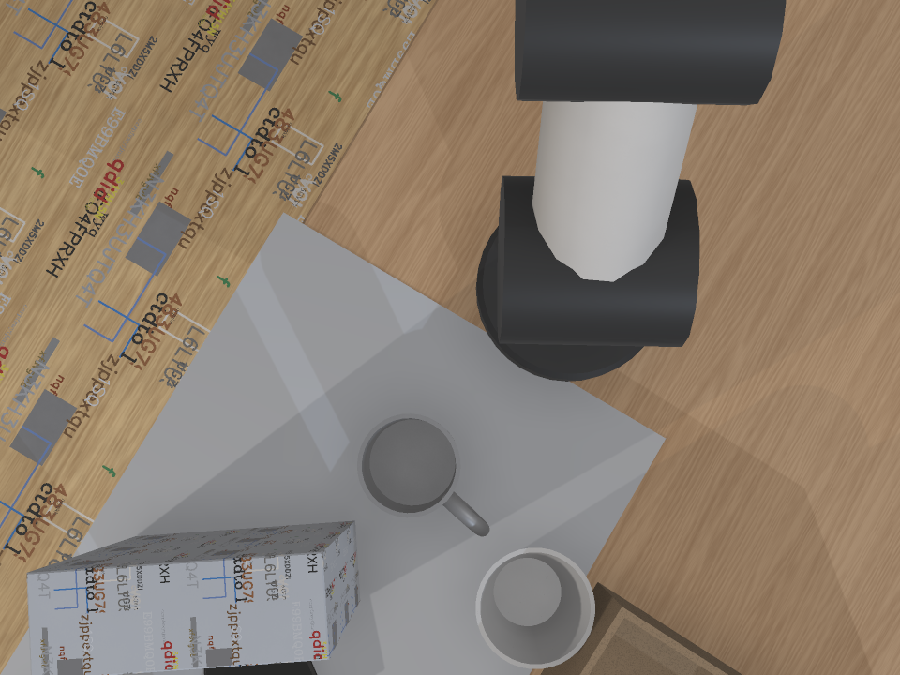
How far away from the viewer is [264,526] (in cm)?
85.3

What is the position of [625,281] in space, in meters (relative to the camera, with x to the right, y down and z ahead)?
(0.098, -0.031, 0.669)

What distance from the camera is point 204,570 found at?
63.2 centimetres

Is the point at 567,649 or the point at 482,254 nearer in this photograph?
the point at 567,649

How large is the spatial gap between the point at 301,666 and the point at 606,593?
0.22 metres

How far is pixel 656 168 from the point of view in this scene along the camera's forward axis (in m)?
0.60

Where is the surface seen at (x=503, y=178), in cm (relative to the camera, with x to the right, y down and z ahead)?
(3.1, -9.2, 69.6)

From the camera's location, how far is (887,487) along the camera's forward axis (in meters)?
0.86

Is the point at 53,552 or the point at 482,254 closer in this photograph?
the point at 482,254

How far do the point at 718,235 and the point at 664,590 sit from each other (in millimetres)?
257

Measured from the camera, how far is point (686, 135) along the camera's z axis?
59.6 cm

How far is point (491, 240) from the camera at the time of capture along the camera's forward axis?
83.5 centimetres

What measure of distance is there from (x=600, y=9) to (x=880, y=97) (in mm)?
453

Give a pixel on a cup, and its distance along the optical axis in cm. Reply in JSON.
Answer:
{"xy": [535, 608], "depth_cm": 84.4}

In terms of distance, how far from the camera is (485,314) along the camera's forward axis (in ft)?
2.73

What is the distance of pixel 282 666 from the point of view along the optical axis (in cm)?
83.7

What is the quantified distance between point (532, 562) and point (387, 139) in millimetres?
322
